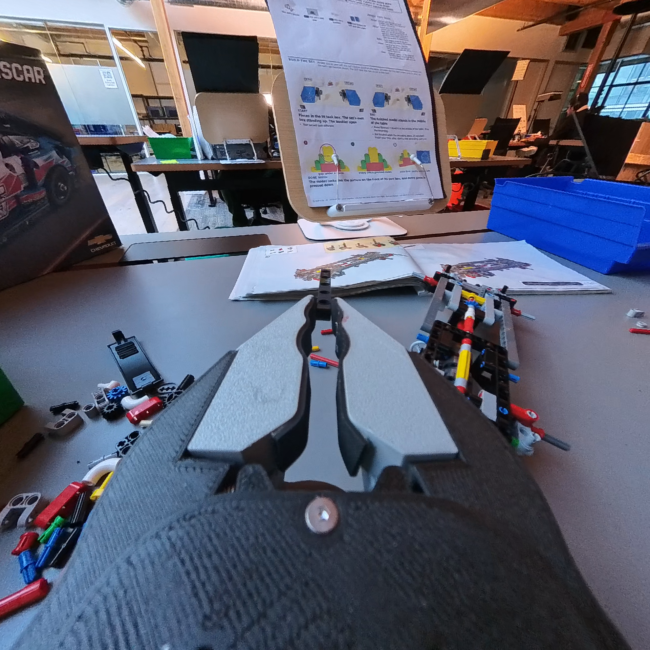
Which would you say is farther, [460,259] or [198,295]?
[460,259]

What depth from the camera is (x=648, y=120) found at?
2312 millimetres

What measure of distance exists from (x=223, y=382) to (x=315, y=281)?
0.998 ft

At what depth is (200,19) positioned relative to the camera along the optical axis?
15.264ft

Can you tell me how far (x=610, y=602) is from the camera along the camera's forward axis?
0.129m

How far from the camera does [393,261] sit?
40.4cm

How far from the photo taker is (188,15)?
4.597 metres

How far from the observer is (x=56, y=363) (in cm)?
25.4

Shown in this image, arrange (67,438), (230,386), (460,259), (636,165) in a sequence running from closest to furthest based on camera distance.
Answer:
(230,386)
(67,438)
(460,259)
(636,165)

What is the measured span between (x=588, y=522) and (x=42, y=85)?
0.710 m

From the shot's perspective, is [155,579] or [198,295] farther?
[198,295]

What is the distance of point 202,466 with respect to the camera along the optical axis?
0.061 metres

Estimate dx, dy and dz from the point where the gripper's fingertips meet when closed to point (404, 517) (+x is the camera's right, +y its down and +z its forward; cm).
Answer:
(1.5, 5.0, -10.3)

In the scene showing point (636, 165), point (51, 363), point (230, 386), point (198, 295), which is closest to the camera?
point (230, 386)

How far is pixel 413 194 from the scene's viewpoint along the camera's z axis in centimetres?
51.4

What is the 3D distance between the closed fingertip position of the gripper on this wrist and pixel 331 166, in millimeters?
401

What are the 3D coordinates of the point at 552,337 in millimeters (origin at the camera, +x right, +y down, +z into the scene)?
(248, 14, 297)

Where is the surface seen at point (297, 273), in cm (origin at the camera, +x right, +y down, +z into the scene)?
(-4.0, -7.6, 40.5)

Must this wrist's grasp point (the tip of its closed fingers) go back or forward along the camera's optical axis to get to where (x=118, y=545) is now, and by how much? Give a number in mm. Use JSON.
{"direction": "back", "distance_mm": 103}

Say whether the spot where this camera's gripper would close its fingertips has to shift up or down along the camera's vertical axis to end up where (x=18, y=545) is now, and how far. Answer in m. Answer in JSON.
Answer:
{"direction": "down", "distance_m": 0.127}

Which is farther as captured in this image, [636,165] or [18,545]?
[636,165]

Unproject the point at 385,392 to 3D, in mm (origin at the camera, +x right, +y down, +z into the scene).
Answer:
(18, 20, 79)

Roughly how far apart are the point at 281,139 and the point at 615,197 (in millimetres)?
667

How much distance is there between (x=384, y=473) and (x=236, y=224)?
239.0 cm

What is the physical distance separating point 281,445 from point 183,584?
3.0 centimetres

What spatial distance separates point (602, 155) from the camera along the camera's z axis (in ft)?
7.474

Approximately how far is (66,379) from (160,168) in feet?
5.090
